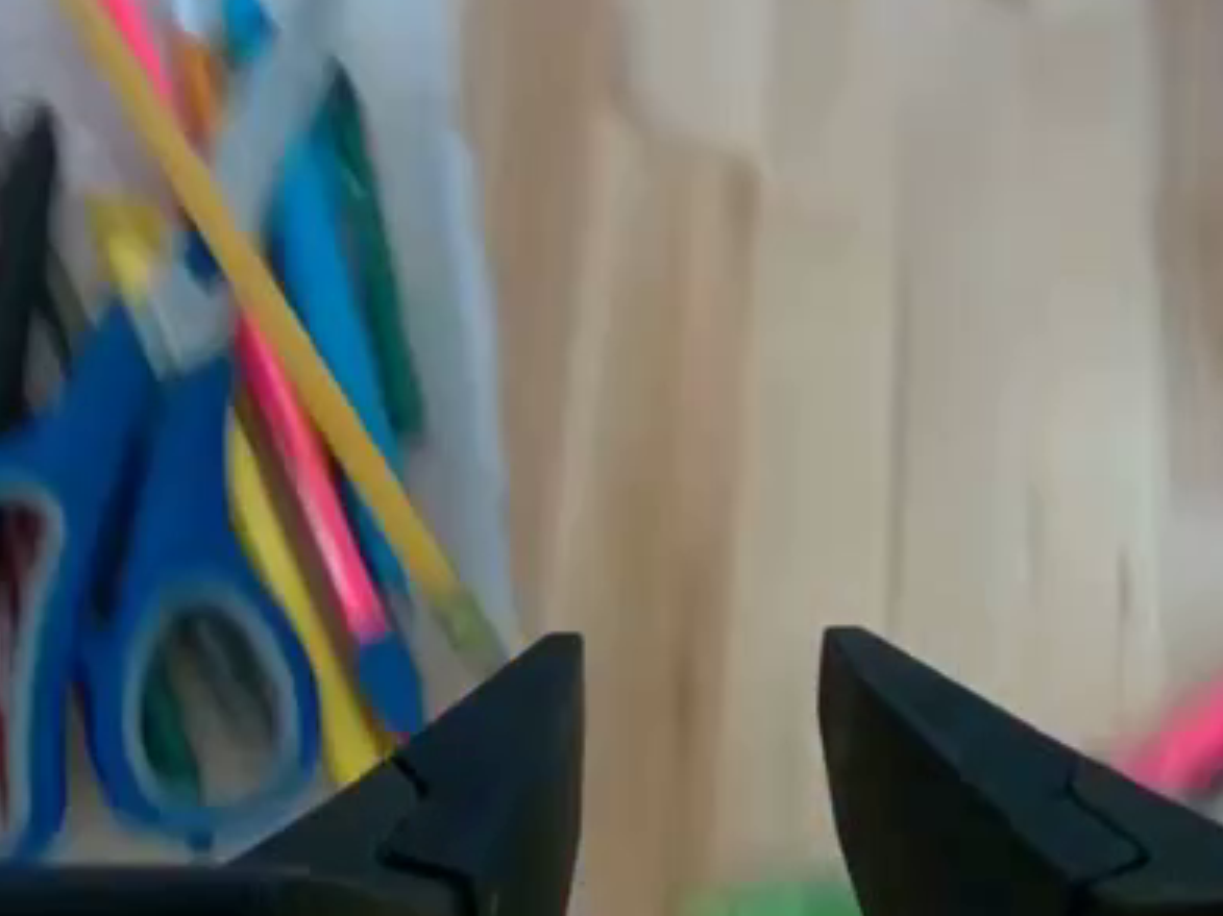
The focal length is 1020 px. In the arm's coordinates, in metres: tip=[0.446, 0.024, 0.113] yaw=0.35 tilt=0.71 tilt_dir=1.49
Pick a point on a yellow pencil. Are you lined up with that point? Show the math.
Yellow pencil: at (251, 276)
Where the gripper would land if it went straight down: (478, 741)
Offset right in the picture: about -0.054 m
Offset up in the picture: about 0.083 m
Picture right, in the arm's axes = (cos(yaw), sin(yaw)) = (cos(0.35), sin(0.35)) = (0.939, 0.343)
Picture up, in the arm's axes = (-sin(yaw), cos(yaw)) = (-0.343, 0.939)
Move = offset right * picture right + offset up * picture up = -0.054 * (0.939, 0.343) + 0.083 * (-0.343, 0.939) = (-0.079, 0.059) m
Target = tip + move = (0.446, 0.024) + (-0.079, 0.059) = (0.367, 0.083) m
Distance to move = sqrt((-0.079)^2 + 0.059^2) = 0.099 m
Lined up (within 0.02 m)? 0.099 >= 0.02, so no
